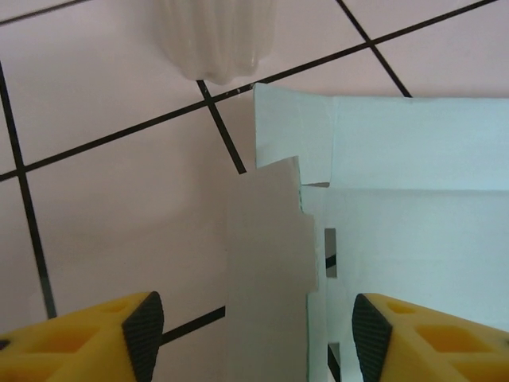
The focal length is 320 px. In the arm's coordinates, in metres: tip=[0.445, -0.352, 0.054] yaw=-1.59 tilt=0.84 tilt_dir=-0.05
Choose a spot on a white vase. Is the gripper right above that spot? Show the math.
White vase: pixel (217, 37)
Where the gripper would land: (253, 310)
Error right in the picture ~ -0.018 m
Error up in the picture ~ 0.113 m
Picture right, in the arm's axes = (cos(yaw), sin(yaw)) = (cos(-1.59), sin(-1.59)) = (-0.019, -1.000)
Picture up, in the arm's axes = (-sin(yaw), cos(yaw)) = (1.000, -0.019)
Move = error right * picture right + error up * picture up = -0.018 * (-0.019, -1.000) + 0.113 * (1.000, -0.019) = (0.113, 0.016) m
Goal = tip + move = (0.445, -0.352) + (0.113, 0.016) = (0.558, -0.336) m
Length of the move = sqrt(0.113**2 + 0.016**2) = 0.114 m
Lined up (within 0.02 m)? 0.114 >= 0.02, so no
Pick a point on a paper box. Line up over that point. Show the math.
Paper box: pixel (413, 239)
Where the gripper would land: (253, 310)
Error right in the picture ~ 0.073 m
Error up in the picture ~ 0.030 m
Picture right, in the arm's axes = (cos(yaw), sin(yaw)) = (cos(-1.59), sin(-1.59)) = (-0.019, -1.000)
Picture up, in the arm's axes = (-sin(yaw), cos(yaw)) = (1.000, -0.019)
Move = error right * picture right + error up * picture up = 0.073 * (-0.019, -1.000) + 0.030 * (1.000, -0.019) = (0.029, -0.074) m
Goal = tip + move = (0.445, -0.352) + (0.029, -0.074) = (0.474, -0.426) m
Length of the move = sqrt(0.029**2 + (-0.074)**2) = 0.079 m
Lined up to begin with (within 0.02 m)? 0.079 >= 0.02, so no
